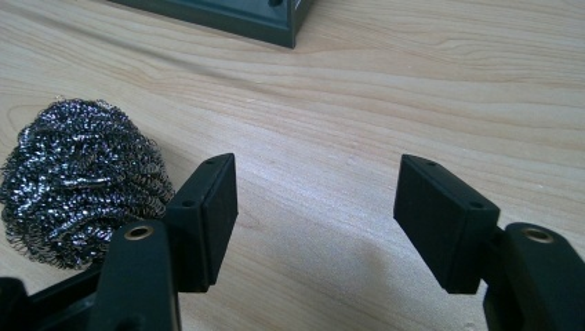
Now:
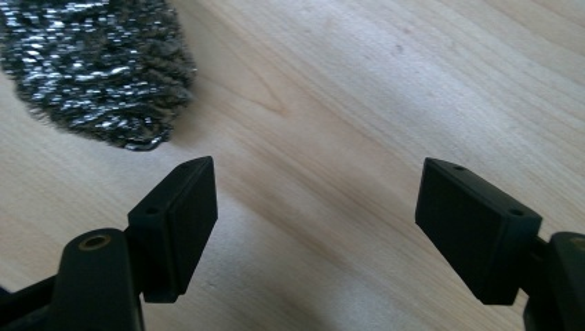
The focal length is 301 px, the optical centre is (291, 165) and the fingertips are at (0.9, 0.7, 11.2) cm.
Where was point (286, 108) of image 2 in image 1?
[261, 223]
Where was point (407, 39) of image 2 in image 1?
[356, 152]
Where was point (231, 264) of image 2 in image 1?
out of view
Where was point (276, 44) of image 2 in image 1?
[244, 173]
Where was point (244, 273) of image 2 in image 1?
out of view
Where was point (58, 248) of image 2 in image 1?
out of view
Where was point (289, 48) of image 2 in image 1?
[256, 175]
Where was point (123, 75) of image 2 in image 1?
[105, 184]
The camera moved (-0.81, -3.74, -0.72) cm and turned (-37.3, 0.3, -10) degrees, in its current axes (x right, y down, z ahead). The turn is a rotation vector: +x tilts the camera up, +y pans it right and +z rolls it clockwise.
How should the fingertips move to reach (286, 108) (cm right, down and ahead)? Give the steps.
Match in image 1: (261, 223)
Lens distortion: small
Corrected for the turn = (261, 223) rotated by (37.3, -0.3, 10) degrees = (264, 9)
Disparity in y = 9 - 108 = -99 px
Pixels from centre = 9 - 165 = -156 px
Depth = (focal length × move down - pixels from centre × move ahead) / disparity = (301 × (-3.74) - (-156) × (-0.72)) / (-99) = (-1125.74 - 112.32) / (-99) = -1238.06 / (-99) = 12.5 cm
Right of the camera = (x - centre x) × depth / focal length = (286 - 291) × 12.5 / 301 = -0.2 cm
Down from the camera = (y - centre y) × depth / focal length = (108 - 165) × 12.5 / 301 = -2.4 cm
From the fingertips = (right, down, depth) - fingertips = (-0.2, -2.4, 12.5) - (0.9, 0.7, 11.2) = (-1.1, -3.1, 1.3) cm
Between the fingers? no
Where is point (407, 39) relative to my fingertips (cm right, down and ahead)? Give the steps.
Match in image 1: (356, 152)
Lens distortion: small
Corrected for the turn = (356, 152) rotated by (37.3, -0.3, 10) degrees = (395, -67)
Disparity in y = -67 - 39 = -106 px
Pixels from centre = -67 - 165 = -232 px
Depth = (focal length × move down - pixels from centre × move ahead) / disparity = (301 × (-3.74) - (-232) × (-0.72)) / (-106) = (-1125.74 - 167.04) / (-106) = -1292.78 / (-106) = 12.2 cm
Right of the camera = (x - centre x) × depth / focal length = (407 - 291) × 12.2 / 301 = 4.7 cm
Down from the camera = (y - centre y) × depth / focal length = (39 - 165) × 12.2 / 301 = -5.1 cm
From the fingertips = (right, down, depth) - fingertips = (4.7, -5.1, 12.2) - (0.9, 0.7, 11.2) = (3.8, -5.8, 1.0) cm
Between the fingers? no
